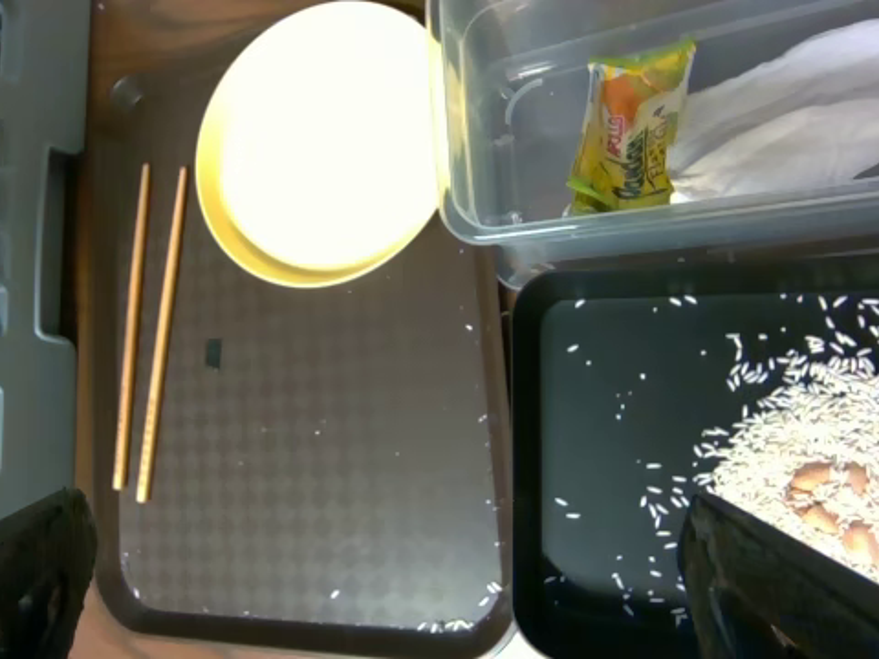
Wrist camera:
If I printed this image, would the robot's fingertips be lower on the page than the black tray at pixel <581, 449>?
Yes.
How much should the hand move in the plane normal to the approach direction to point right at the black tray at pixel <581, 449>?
In gripper coordinates, pointing the fingers straight at the black tray at pixel <581, 449> calls for a shift of 10.7 centimetres to the right and 12.0 centimetres down.
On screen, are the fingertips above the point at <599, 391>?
No.
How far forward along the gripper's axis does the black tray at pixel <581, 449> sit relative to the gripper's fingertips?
About 19.0 centimetres, forward only.
